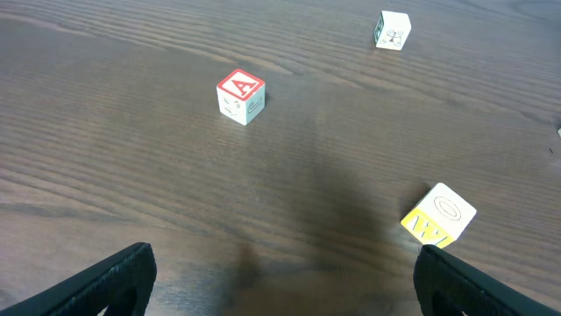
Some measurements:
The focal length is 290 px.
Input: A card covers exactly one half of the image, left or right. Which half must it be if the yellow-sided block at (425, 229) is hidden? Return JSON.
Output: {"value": "right"}
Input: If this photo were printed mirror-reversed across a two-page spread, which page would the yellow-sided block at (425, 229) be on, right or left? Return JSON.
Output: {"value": "left"}
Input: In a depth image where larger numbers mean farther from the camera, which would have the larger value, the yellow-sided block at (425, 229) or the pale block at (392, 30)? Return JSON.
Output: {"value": "the pale block"}
